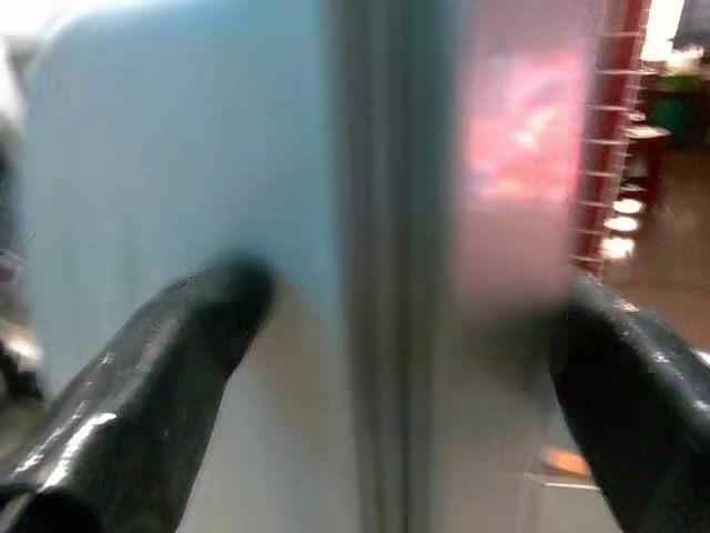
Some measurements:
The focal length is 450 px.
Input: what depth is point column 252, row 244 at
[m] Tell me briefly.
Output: Measured from the camera, point column 252, row 244 is 0.092 meters away.
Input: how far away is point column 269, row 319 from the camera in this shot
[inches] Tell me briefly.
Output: The camera sees point column 269, row 319 at a depth of 3.6 inches.
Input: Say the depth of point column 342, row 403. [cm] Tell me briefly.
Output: Seen from the camera, point column 342, row 403 lies at a depth of 9.1 centimeters.
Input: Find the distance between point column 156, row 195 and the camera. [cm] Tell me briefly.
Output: Measured from the camera, point column 156, row 195 is 9.6 centimeters away.
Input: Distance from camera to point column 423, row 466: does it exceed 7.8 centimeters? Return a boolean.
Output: true
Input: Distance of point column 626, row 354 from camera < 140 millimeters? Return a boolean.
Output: true
